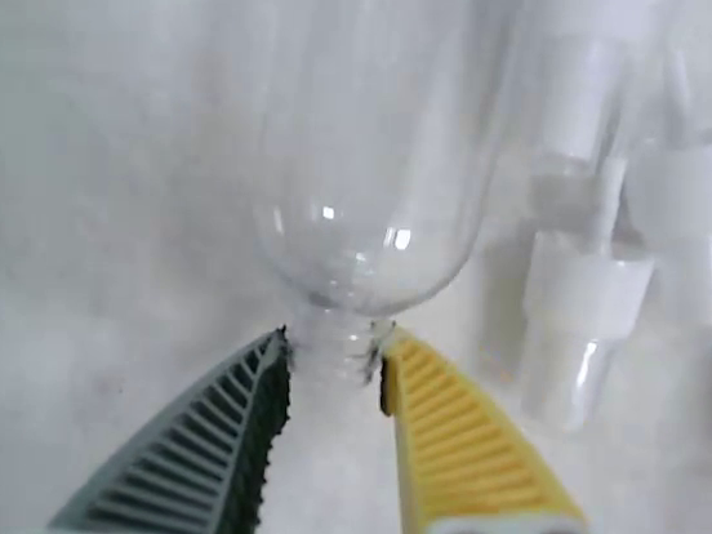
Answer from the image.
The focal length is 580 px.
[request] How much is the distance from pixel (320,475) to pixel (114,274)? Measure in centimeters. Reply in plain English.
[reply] Best guess: 7.2 centimeters.
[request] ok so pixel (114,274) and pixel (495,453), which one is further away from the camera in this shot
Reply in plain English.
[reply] Pixel (114,274) sits farther back.
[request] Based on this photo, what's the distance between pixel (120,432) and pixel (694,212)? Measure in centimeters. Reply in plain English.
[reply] I'd say 14.4 centimeters.
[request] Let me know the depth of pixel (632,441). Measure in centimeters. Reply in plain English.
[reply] 15.2 centimeters.
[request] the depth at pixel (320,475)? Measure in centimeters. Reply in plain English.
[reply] About 14.9 centimeters from the camera.
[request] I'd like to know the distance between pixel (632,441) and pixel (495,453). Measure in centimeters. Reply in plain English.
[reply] 7.5 centimeters
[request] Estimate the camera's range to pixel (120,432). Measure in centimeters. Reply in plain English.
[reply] Its depth is about 14.5 centimeters.
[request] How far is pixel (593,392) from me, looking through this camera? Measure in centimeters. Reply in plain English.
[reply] Somewhere near 14.2 centimeters.
